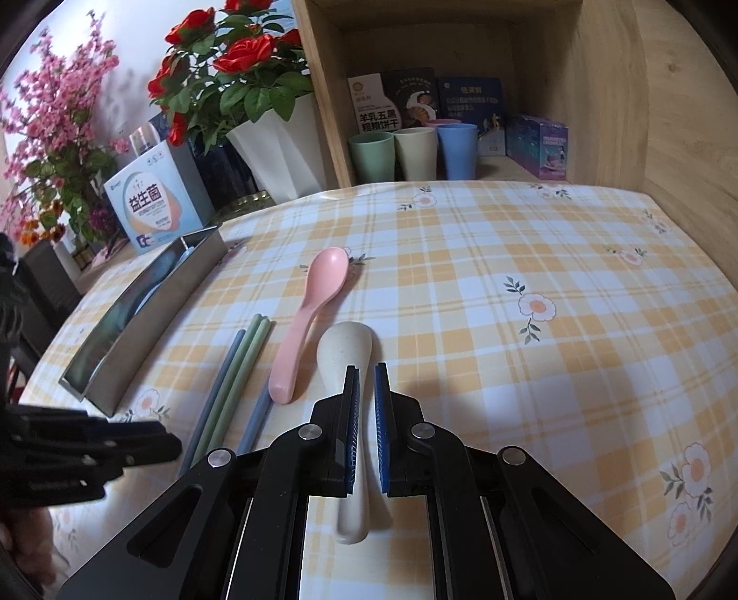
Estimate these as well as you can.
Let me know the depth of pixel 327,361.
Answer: Roughly 17.2 cm.
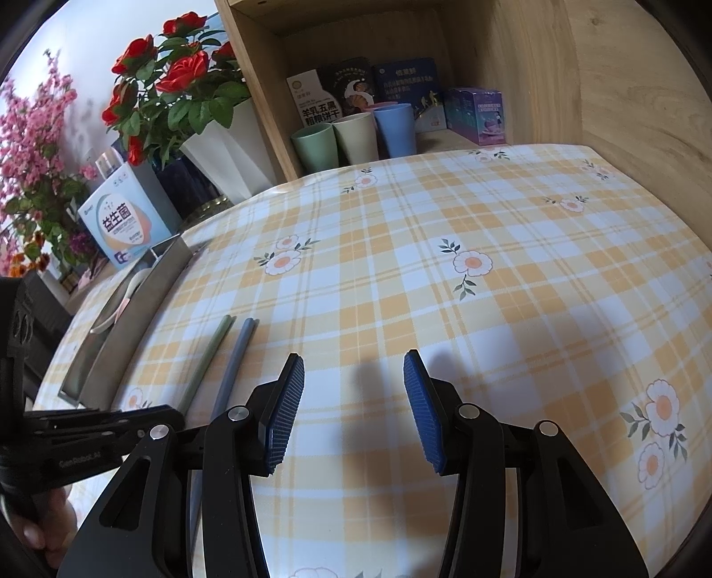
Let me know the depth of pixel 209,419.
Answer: Roughly 15.7 cm.
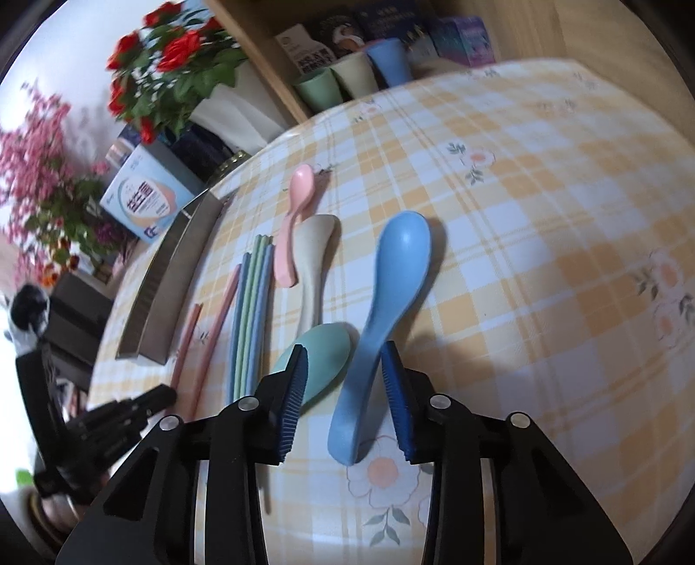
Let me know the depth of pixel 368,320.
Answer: Roughly 14.2 cm.
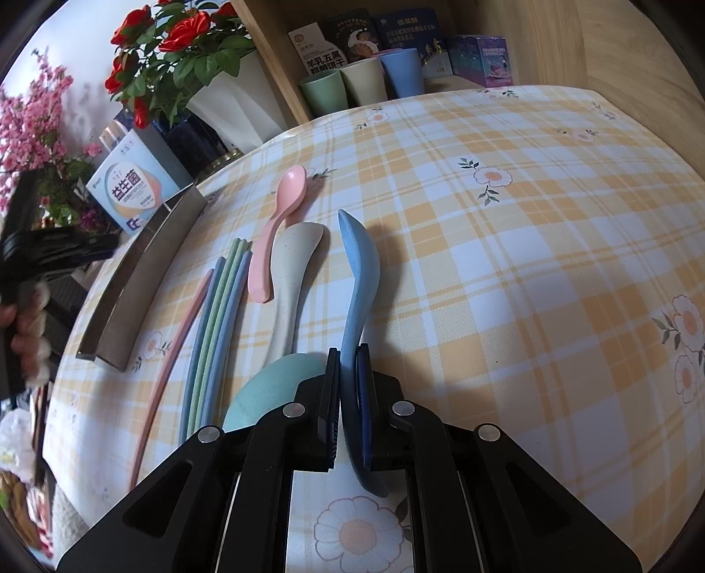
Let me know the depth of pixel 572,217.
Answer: Roughly 12.6 cm.
